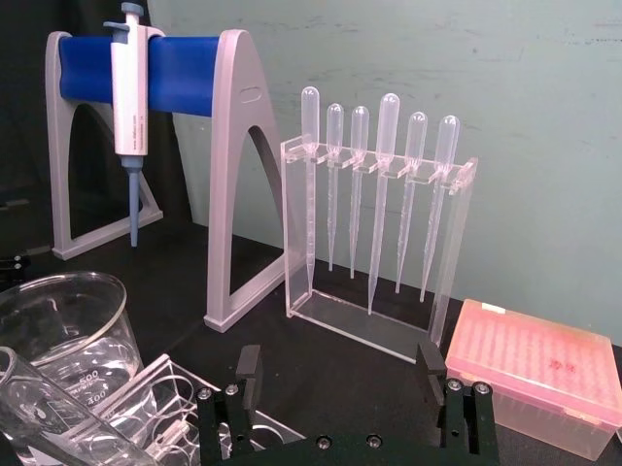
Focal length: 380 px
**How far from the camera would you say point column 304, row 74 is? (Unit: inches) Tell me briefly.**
Point column 304, row 74 is at a depth of 28.3 in.

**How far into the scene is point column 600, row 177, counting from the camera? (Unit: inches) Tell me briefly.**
The distance from the camera to point column 600, row 177 is 22.6 in.

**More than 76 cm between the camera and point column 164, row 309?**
no

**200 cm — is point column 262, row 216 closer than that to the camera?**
yes

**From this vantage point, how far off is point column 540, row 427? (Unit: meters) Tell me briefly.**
Relative to the camera, point column 540, row 427 sits at a depth of 0.285 m.

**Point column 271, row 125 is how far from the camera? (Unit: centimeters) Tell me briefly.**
The distance from the camera to point column 271, row 125 is 37.6 cm.

